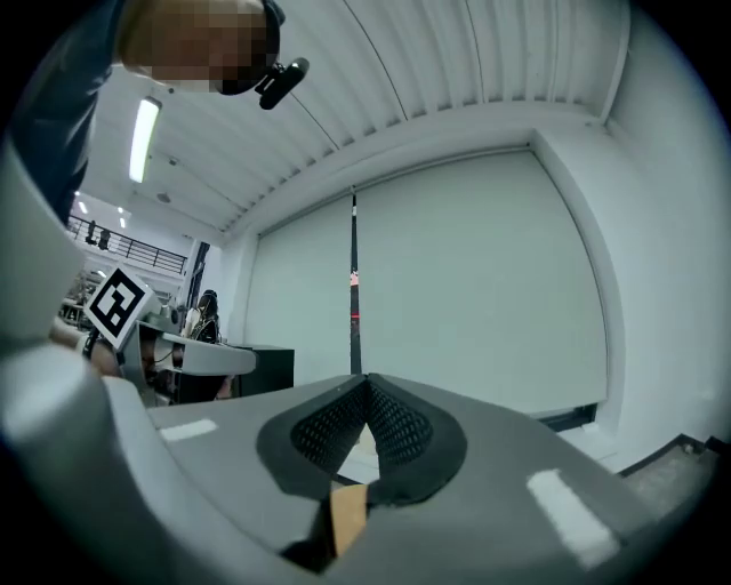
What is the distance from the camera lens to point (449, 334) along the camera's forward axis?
97.8 centimetres

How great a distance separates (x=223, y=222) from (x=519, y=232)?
380.9 cm

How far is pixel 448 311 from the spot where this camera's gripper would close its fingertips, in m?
1.037

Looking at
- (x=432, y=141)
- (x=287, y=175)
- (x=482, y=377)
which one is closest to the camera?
(x=482, y=377)

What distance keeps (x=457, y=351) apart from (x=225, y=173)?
9.402ft

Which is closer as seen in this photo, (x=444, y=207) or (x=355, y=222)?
(x=444, y=207)

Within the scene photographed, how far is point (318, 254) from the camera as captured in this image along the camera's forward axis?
1.644 metres

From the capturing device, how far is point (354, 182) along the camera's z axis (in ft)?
5.018

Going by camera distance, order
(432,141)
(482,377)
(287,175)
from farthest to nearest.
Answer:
1. (287,175)
2. (432,141)
3. (482,377)

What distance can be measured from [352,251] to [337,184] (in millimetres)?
747

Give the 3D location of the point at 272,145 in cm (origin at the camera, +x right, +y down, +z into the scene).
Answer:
(-94.9, -141.7, 128.6)

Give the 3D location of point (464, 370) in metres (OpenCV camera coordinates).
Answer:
(0.571, 0.491, 0.886)

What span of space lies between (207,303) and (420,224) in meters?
2.254

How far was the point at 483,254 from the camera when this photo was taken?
95.4 centimetres

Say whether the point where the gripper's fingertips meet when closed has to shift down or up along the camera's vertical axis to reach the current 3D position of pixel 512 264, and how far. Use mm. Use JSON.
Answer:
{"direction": "up", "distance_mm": 196}

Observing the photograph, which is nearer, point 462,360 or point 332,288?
point 462,360

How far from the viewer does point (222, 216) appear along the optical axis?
7.161 ft

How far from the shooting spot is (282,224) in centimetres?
211.2

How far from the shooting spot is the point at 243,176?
157.2 cm

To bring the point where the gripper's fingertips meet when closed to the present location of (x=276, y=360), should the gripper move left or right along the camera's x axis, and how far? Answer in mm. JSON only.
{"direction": "left", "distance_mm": 534}

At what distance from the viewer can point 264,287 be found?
1.997 m

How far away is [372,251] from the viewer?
137.0 cm

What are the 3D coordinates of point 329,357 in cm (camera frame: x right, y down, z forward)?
(-31.5, 56.5, 133.6)

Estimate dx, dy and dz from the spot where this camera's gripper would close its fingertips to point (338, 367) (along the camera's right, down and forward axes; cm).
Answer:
(-22.5, 57.3, 117.3)

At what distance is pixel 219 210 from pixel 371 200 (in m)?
2.435

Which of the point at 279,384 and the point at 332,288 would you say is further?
the point at 332,288

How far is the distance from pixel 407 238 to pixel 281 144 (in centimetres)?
154.8
